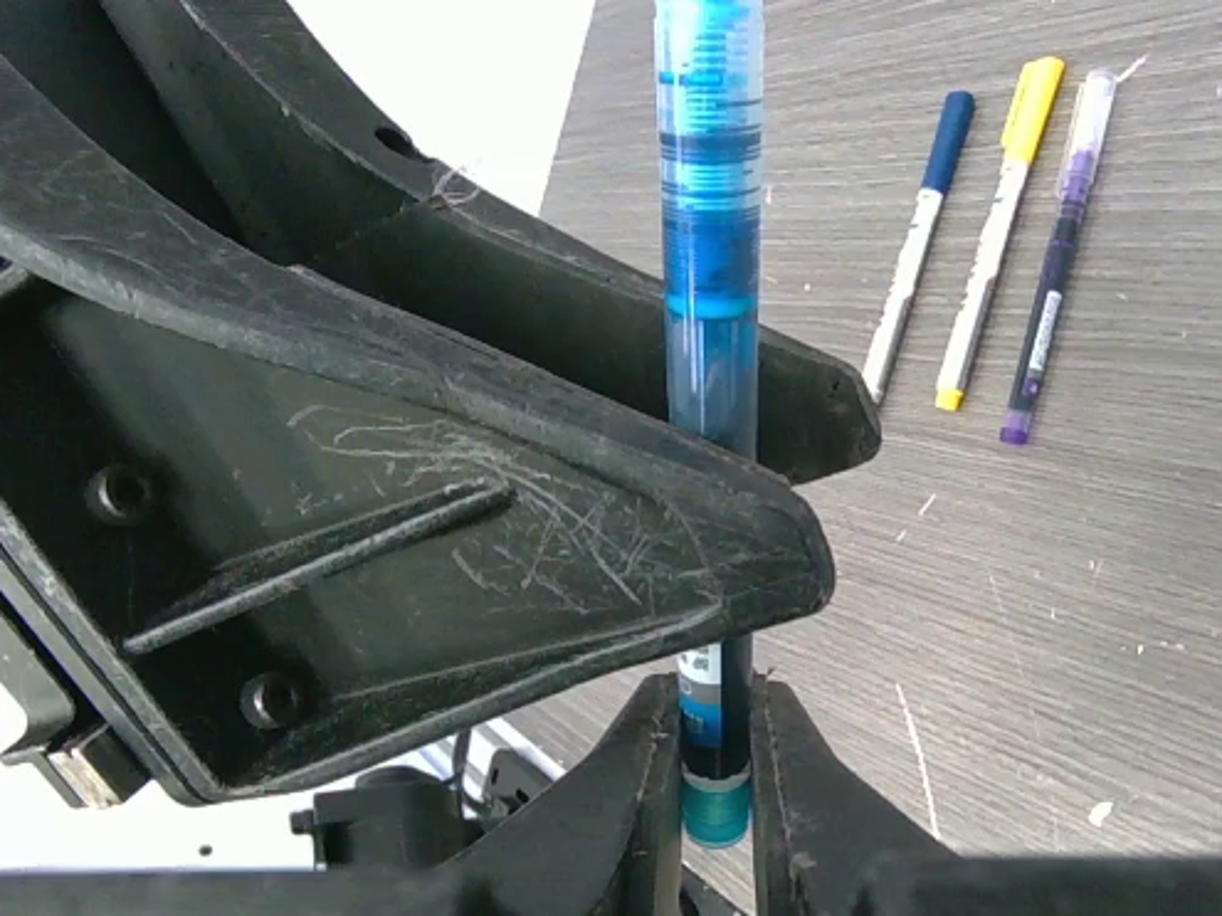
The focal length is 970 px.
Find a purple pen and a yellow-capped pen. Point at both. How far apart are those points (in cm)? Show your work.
Purple pen: pixel (1087, 134), depth ≈ 36.2 cm
Yellow-capped pen: pixel (1043, 72), depth ≈ 37.5 cm
Gap in the image plane ≈ 3.3 cm
Depth gap = 37.5 − 36.2 = 1.3 cm
Straight-line distance = √(gap in the image plane² + depth gap²) = √(3.3² + 1.3²) = 3.5 cm
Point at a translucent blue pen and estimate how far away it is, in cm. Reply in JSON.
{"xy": [707, 11], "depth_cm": 8.4}
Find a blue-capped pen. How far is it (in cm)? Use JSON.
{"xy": [961, 107], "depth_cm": 40.5}
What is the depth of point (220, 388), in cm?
10.6
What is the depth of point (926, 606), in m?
0.39
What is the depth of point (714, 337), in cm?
9.9
